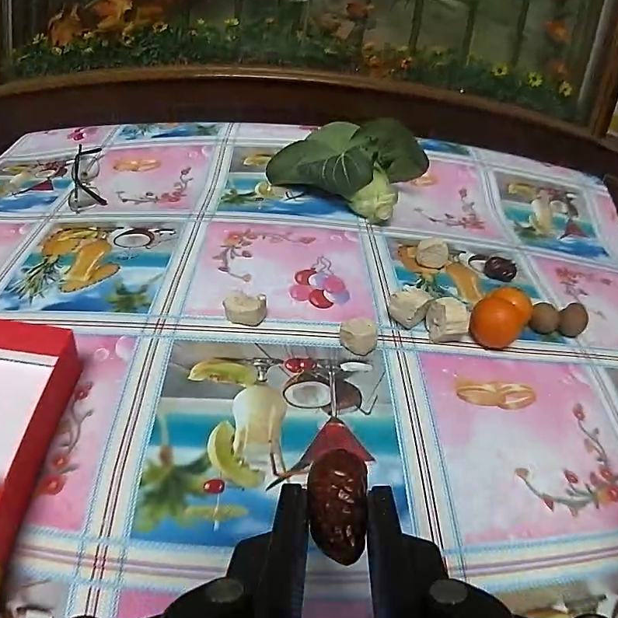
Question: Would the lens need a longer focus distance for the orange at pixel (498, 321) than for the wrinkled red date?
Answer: yes

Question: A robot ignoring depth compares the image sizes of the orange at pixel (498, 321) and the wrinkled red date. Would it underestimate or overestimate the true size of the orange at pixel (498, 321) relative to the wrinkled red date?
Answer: underestimate

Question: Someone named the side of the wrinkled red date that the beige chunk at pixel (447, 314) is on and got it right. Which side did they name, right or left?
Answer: right

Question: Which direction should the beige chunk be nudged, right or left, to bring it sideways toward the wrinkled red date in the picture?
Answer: left

